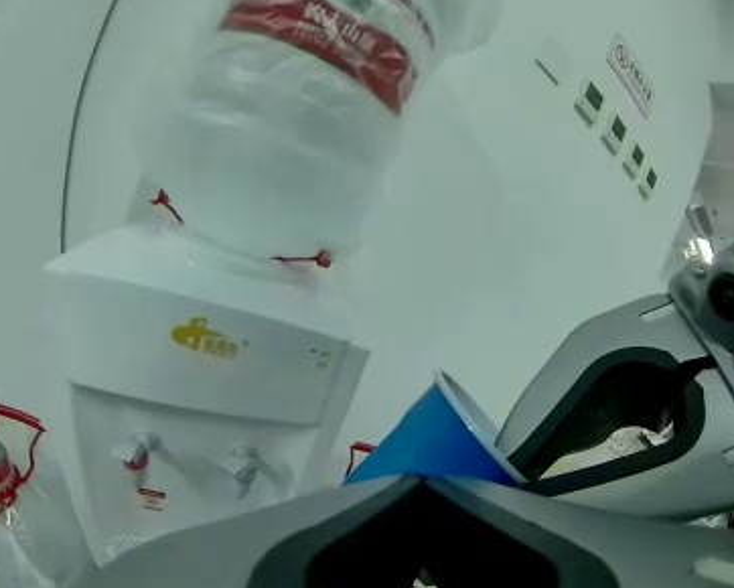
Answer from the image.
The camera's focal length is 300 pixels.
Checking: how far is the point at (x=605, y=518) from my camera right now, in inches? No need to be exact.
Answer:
2
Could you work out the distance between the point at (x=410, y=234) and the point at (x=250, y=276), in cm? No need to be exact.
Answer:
32
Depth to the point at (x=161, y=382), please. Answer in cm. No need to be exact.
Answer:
23
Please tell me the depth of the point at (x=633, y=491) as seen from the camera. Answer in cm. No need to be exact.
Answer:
6
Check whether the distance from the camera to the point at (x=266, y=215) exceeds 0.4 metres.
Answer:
No
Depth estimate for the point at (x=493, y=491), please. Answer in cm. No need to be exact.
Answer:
8
